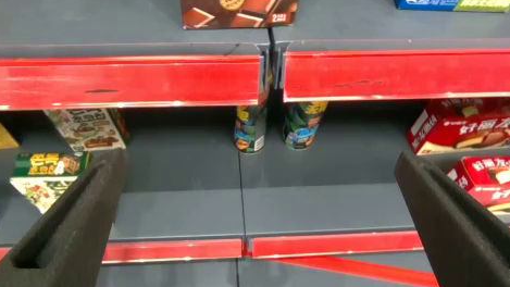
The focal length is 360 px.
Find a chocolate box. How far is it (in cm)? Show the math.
Location: (225, 2)
Edge pixels: (182, 3), (297, 3)
Span in the image = 297 - 182 = 115 px
Physical span ≈ 8.8 cm
Distance = focal length * physical span / span in the image = 360 * 8.8 / 115 = 27.5 cm
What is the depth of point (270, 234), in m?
0.597
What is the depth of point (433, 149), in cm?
63.9
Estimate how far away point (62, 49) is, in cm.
27.3
